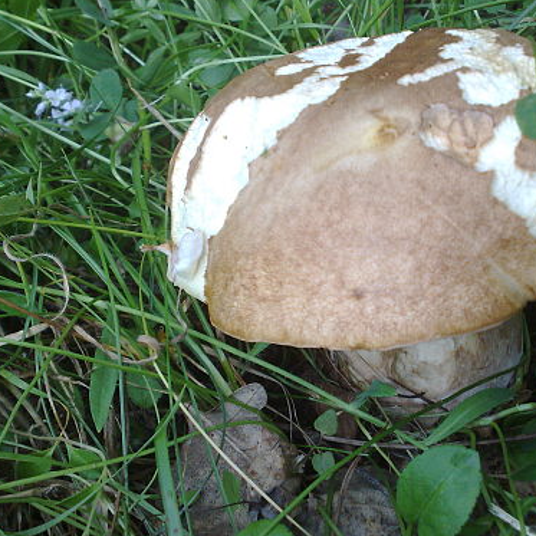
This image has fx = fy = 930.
Find the depth of the mushroom at [400, 206]. [inches]
9.6
Compare the depth of the small white flower at [55, 104] and the fallen dry leaf at [246, 457]. Which is farther?
small white flower
I'd like the distance from the camera to the green leaf at [439, 492]. [inches]
10.6
What's the distance from my viewpoint to the mushroom stem at [440, 365] in inches?
11.6
